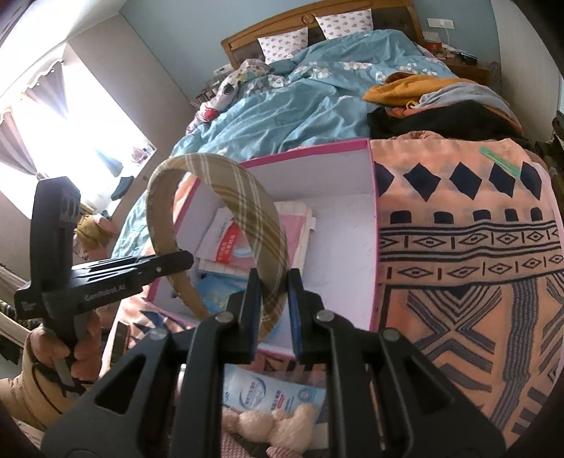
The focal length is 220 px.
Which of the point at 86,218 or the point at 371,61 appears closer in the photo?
the point at 371,61

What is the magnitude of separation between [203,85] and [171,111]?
1.669 feet

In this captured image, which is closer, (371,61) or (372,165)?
(372,165)

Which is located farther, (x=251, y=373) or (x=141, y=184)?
(x=141, y=184)

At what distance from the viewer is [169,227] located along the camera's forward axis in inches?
7.03

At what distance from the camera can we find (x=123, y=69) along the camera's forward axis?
1555 mm

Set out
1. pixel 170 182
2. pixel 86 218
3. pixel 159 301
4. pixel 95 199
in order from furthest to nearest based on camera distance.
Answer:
pixel 95 199, pixel 86 218, pixel 159 301, pixel 170 182

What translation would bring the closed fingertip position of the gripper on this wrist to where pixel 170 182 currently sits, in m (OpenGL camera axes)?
(-0.075, 0.064, -0.012)

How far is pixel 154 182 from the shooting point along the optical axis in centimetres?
13.7

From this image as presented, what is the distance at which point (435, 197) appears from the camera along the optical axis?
0.256 m

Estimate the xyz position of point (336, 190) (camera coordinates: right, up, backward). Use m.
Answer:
(0.098, 0.047, -0.324)

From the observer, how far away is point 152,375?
44 mm

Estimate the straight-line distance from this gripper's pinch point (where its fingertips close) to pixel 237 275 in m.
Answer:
0.209

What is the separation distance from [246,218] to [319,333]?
5.8 cm

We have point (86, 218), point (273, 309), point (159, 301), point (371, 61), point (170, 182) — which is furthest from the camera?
point (86, 218)

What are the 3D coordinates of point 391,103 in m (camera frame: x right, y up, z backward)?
(0.388, 0.384, -0.557)

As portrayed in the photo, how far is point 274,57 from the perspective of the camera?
1427 millimetres

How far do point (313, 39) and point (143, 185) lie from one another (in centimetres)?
219.2

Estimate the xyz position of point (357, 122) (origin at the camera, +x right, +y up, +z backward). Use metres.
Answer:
(0.246, 0.287, -0.550)

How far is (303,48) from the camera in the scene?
130.0 cm

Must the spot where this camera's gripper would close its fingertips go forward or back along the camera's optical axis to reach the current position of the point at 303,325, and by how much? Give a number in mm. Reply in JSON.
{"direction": "back", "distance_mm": 54}

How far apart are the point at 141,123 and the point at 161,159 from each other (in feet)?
1.683

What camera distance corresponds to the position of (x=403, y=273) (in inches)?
9.08

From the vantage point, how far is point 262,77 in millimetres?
1030

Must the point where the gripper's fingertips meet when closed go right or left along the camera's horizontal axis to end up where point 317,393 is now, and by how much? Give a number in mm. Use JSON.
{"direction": "right", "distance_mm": 49}

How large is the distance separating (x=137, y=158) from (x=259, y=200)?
266.9 cm

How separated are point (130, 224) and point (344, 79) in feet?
4.154
